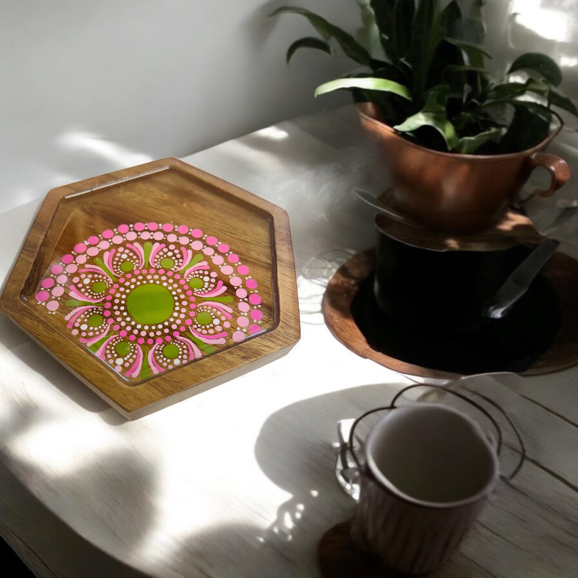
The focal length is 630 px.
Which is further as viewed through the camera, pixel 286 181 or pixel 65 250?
pixel 286 181

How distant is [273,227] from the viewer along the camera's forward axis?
743 mm

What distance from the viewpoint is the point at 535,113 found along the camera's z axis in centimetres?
65

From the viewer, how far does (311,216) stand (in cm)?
82

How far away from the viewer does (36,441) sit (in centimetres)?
55

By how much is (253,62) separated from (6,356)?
1.86 feet

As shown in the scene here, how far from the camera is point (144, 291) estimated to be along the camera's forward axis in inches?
26.3

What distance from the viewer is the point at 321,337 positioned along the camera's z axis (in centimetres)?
66

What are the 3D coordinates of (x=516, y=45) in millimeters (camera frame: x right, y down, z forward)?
(301, -322, 838)

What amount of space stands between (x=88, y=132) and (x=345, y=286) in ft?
1.32

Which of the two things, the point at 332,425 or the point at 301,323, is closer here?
the point at 332,425

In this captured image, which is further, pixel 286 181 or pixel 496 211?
pixel 286 181

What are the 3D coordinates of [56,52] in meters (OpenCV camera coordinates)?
(-0.28, -0.28, 0.75)

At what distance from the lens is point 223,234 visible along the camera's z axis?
2.42ft

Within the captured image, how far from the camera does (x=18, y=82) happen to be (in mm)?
740

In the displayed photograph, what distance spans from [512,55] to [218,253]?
0.49 meters

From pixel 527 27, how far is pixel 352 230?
1.14 ft

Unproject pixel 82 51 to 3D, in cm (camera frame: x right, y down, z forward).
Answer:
(-25, -29, 77)

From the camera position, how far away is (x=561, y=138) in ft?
2.71

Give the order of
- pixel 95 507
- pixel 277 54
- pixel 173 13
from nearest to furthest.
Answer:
pixel 95 507, pixel 173 13, pixel 277 54

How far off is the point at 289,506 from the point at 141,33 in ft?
2.03

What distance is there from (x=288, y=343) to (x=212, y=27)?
495mm

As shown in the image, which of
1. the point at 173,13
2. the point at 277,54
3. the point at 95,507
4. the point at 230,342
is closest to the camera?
the point at 95,507
